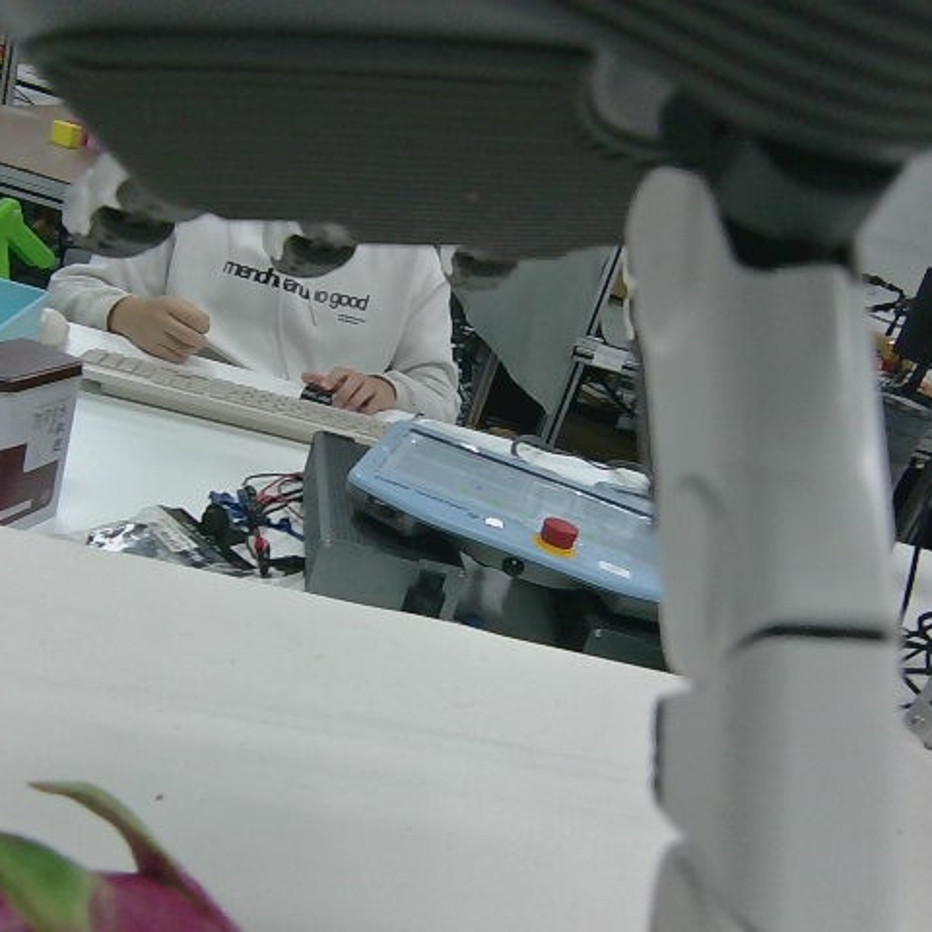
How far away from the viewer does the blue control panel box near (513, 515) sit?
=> The camera is separated from the blue control panel box near (513, 515) by 750 mm.
